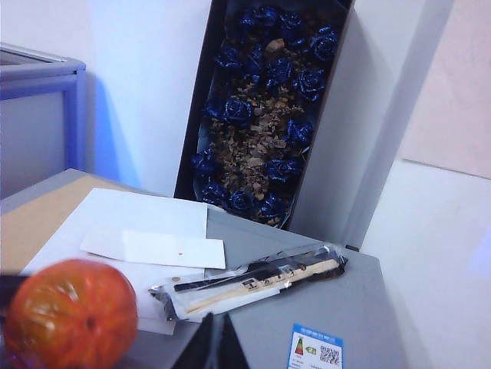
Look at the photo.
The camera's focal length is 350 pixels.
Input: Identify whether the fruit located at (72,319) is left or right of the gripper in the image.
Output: My answer: left.
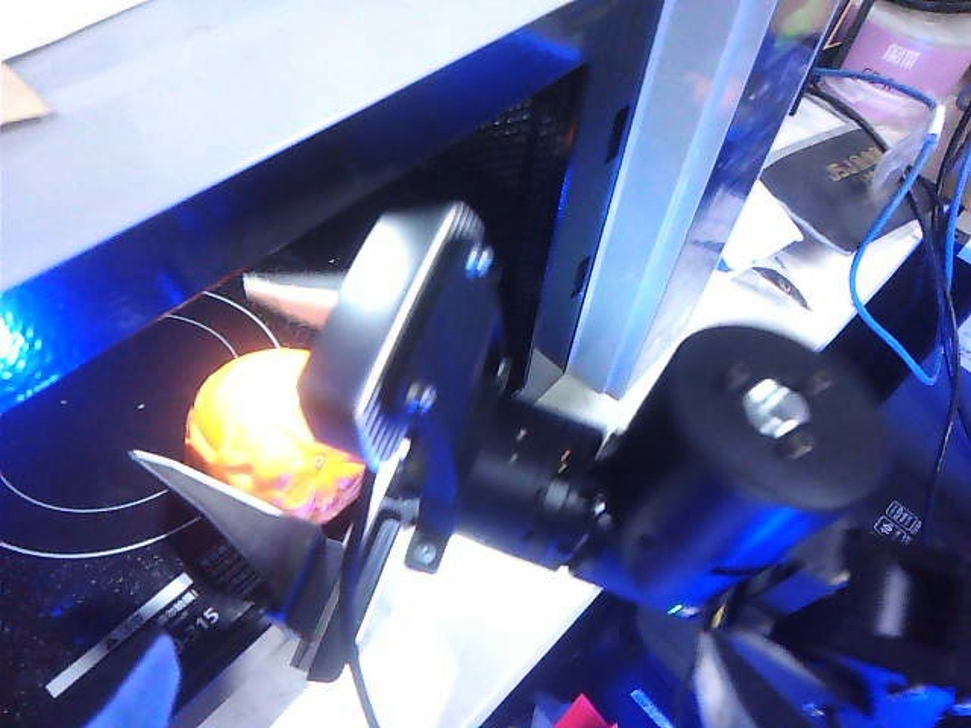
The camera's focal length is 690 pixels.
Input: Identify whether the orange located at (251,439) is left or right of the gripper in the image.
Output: My answer: left.
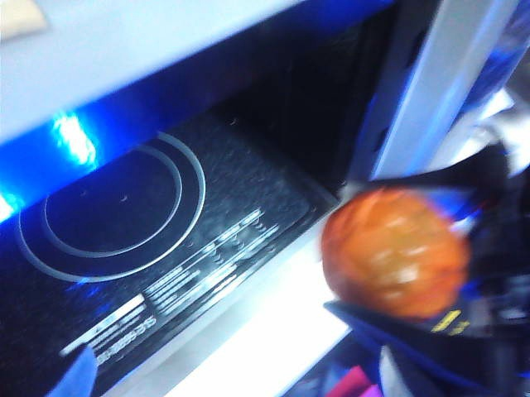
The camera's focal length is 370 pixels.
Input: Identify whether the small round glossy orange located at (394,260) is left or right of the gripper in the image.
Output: My answer: right.
